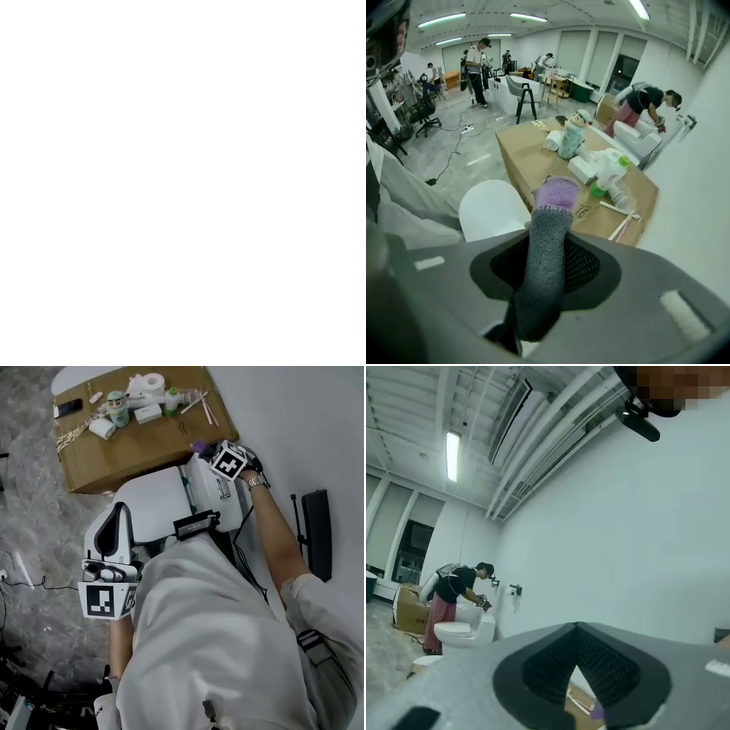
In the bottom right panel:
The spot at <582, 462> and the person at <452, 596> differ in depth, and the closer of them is the spot at <582, 462>.
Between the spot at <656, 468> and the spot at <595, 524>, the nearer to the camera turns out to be the spot at <656, 468>.
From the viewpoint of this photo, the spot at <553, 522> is 139 cm away.
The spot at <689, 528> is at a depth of 40 cm.
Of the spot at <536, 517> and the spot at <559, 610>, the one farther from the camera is the spot at <536, 517>.
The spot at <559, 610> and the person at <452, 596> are 164 cm apart.
